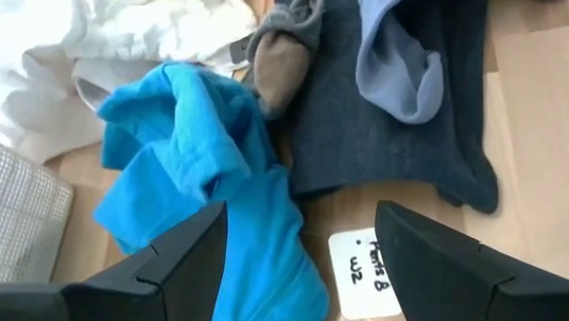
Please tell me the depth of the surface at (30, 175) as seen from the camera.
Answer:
Its depth is about 0.278 m.
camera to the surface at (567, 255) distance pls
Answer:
Depth: 0.187 m.
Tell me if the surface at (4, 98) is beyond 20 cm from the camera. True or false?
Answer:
True.
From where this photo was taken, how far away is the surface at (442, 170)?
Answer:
Roughly 0.174 m.
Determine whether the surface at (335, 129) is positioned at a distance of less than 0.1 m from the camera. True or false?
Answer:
False.
